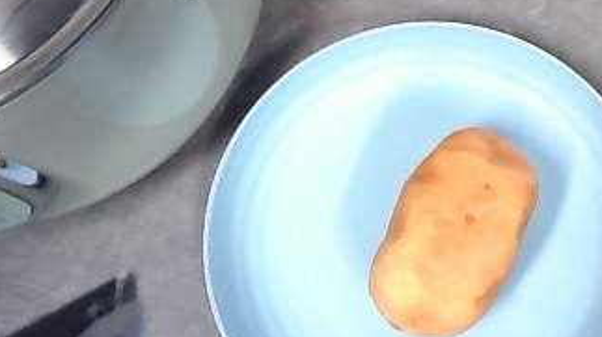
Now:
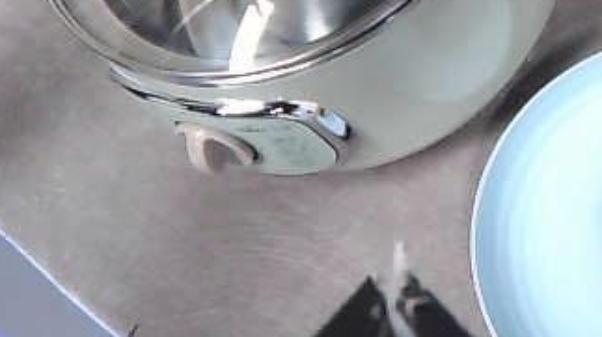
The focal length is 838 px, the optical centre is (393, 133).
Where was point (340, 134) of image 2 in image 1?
[31, 184]
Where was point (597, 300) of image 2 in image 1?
[345, 310]
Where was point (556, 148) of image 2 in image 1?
[283, 158]
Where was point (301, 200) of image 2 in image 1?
[4, 256]
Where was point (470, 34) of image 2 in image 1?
[169, 55]
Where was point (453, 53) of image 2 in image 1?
[153, 78]
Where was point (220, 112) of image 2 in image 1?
out of view
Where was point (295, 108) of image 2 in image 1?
out of view
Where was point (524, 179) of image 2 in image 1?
[255, 197]
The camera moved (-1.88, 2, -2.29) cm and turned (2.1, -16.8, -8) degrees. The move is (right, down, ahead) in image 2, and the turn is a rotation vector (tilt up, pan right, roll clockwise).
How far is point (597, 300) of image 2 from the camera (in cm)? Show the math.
In image 1: (345, 310)
Lens distortion: small
Without the rotation = (345, 310) rotated by (-2.1, 16.8, 8) degrees = (567, 356)
Shift in y = 356 - 300 = 56 px
Pixels from centre = 356 - 133 = 223 px
Depth = (focal length * move down - pixels from centre * move ahead) / shift = (838 * 2 - 223 * (-2.29)) / 56 = (1676 - (-510.67)) / 56 = 2186.67 / 56 = 39.0 cm
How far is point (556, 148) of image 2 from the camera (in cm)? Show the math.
In image 1: (283, 158)
Lens distortion: small
Without the rotation = (283, 158) rotated by (-2.1, 16.8, 8) degrees = (525, 191)
Shift in y = 191 - 148 = 43 px
Pixels from centre = 191 - 133 = 58 px
Depth = (focal length * move down - pixels from centre * move ahead) / shift = (838 * 2 - 58 * (-2.29)) / 43 = (1676 - (-132.82)) / 43 = 1808.82 / 43 = 42.1 cm
